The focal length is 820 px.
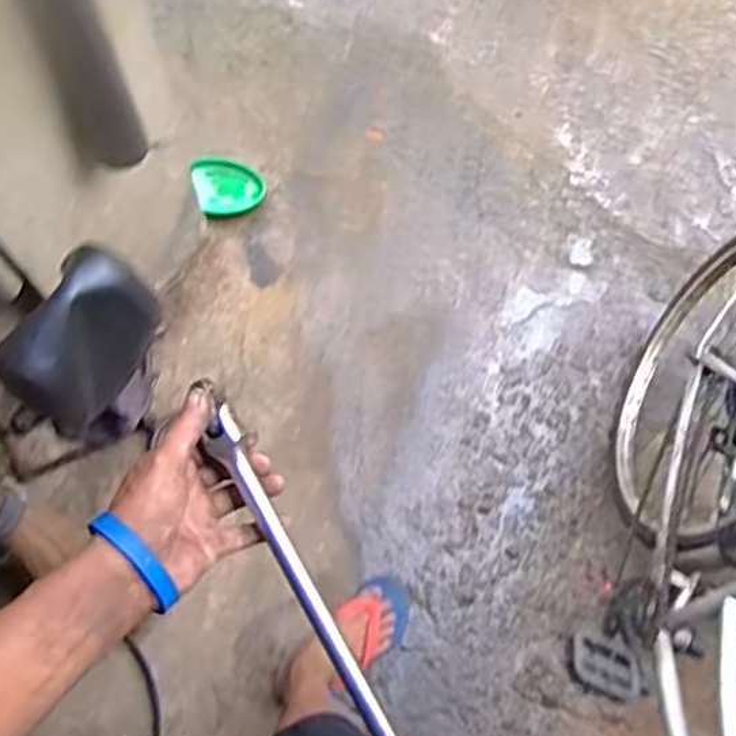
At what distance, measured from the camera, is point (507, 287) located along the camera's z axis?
1.595 m

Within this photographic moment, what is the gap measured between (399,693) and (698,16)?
5.099 ft

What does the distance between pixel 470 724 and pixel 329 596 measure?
307 mm

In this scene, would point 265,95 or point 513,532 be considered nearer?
point 513,532

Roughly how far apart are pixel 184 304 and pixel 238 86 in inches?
20.36

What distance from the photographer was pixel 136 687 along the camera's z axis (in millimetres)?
1296

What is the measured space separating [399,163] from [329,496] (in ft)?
2.296

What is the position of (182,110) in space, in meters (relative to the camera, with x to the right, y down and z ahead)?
(-0.384, -0.532, 1.678)

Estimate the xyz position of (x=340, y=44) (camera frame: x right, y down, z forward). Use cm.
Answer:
(-6.2, -71.1, 179.2)

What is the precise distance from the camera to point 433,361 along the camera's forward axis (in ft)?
5.035

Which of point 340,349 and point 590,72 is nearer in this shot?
point 340,349

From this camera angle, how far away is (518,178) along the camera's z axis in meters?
1.683

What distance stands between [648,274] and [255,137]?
83.7cm

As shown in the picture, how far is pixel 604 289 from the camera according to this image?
5.287 ft

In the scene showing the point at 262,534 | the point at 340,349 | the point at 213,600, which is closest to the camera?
the point at 262,534

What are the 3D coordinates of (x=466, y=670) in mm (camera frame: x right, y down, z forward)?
(164, 506, 1381)

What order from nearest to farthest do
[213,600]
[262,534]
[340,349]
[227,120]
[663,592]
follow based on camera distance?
[262,534] < [663,592] < [213,600] < [340,349] < [227,120]

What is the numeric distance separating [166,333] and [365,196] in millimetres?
488

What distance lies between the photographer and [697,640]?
1166 millimetres

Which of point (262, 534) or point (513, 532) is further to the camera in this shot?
point (513, 532)

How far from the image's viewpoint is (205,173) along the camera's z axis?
1.513 metres

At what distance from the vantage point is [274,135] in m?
1.693

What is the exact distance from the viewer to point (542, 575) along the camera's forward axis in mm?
1430
